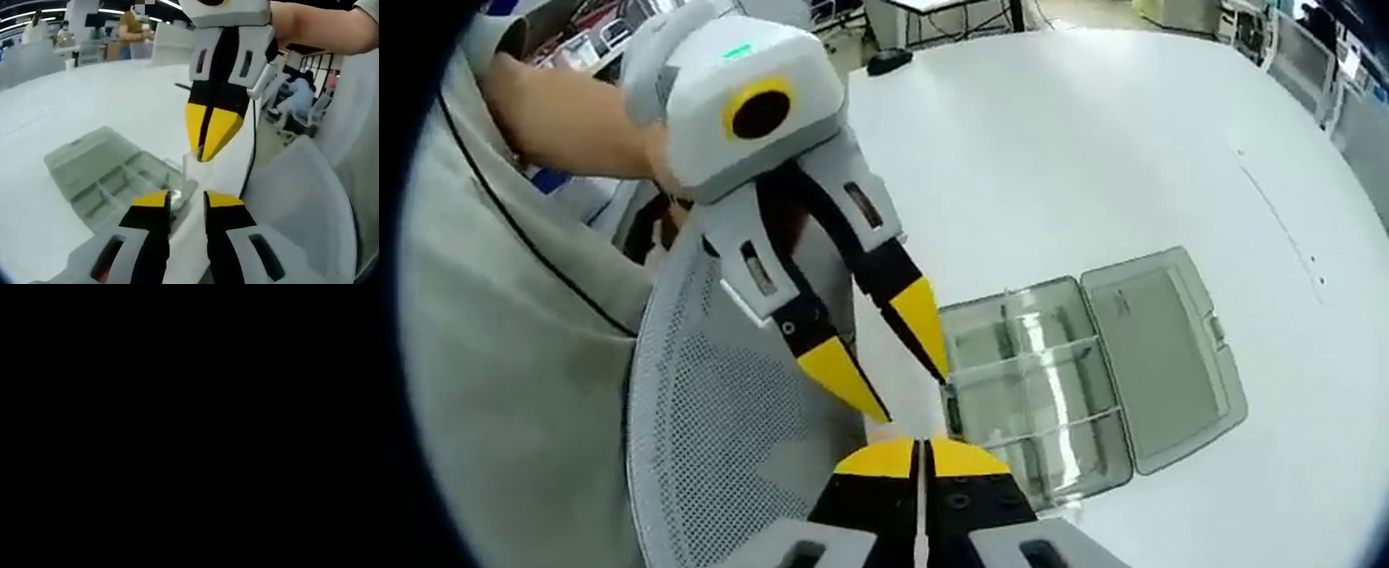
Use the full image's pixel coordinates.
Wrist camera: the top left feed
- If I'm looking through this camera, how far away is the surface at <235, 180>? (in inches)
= 12.5
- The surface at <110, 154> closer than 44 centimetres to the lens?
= Yes
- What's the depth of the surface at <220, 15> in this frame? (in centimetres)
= 9.2
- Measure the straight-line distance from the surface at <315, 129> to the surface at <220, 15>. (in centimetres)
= 274.2
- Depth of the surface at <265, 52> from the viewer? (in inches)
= 3.7
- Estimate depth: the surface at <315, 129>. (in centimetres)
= 188.3
